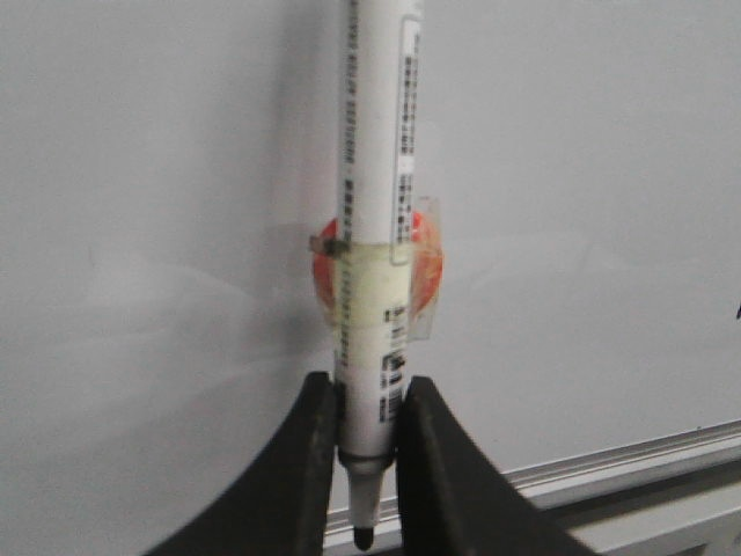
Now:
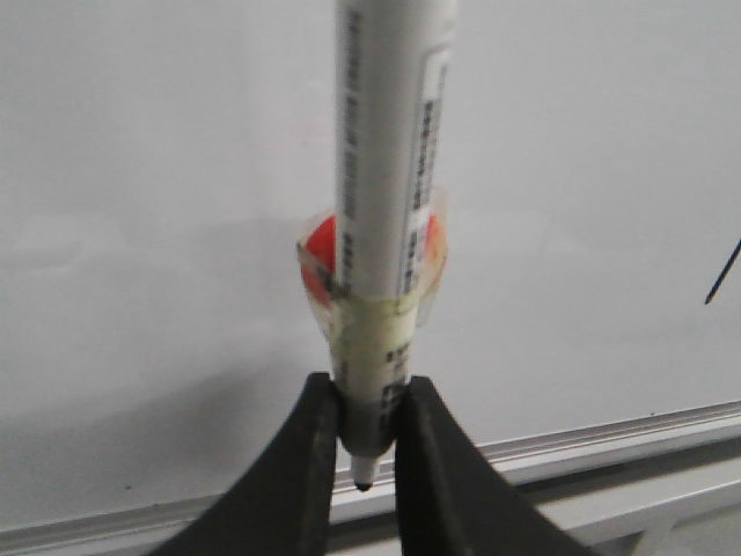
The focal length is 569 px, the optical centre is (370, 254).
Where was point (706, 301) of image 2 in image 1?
[737, 316]
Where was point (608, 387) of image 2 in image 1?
[652, 404]
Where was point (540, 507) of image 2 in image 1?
[599, 525]
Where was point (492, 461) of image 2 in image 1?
[546, 481]
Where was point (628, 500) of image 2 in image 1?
[686, 514]
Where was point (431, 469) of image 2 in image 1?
on the gripper
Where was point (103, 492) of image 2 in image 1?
hidden
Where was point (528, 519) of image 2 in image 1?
on the gripper
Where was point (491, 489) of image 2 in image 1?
on the gripper
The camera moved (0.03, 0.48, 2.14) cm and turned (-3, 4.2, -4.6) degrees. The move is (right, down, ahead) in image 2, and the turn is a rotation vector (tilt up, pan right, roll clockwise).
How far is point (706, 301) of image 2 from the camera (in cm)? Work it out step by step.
In image 1: (737, 316)
Lens distortion: small
Corrected for the turn = (737, 316) rotated by (3, -4.2, 4.6) degrees = (674, 310)
Parallax in x = 674 - 706 = -32 px
Pixels from centre = 674 - 370 = 304 px
Depth = (focal length · move right - pixels from centre · move ahead) / parallax = (569 · 0.03 - 304 · 2.14) / (-32) = (17.07 - 650.56) / (-32) = -633.49 / (-32) = 19.8 cm
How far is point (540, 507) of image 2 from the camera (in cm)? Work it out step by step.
In image 1: (599, 525)
Lens distortion: small
Corrected for the turn = (599, 525) rotated by (3, -4.2, 4.6) degrees = (527, 498)
Parallax in x = 527 - 540 = -13 px
Pixels from centre = 527 - 370 = 157 px
Depth = (focal length · move right - pixels from centre · move ahead) / parallax = (569 · 0.03 - 157 · 2.14) / (-13) = (17.07 - 335.98) / (-13) = -318.91 / (-13) = 24.5 cm
